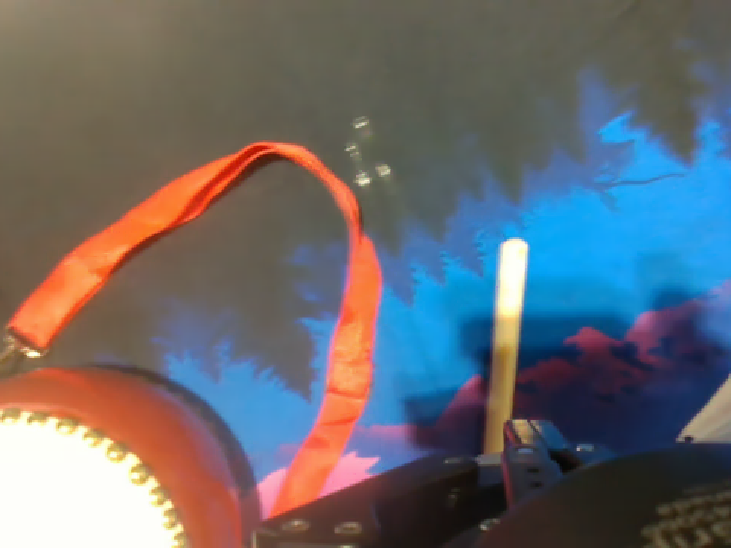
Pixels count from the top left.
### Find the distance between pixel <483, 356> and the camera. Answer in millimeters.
427 mm.

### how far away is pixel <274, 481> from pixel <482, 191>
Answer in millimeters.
224 mm.

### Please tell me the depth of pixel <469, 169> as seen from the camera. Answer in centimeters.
42.0 cm.

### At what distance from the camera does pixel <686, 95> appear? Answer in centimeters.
41.2 cm.

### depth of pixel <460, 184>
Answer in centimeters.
42.1 cm.

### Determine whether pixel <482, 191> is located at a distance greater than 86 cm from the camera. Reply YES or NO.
NO.

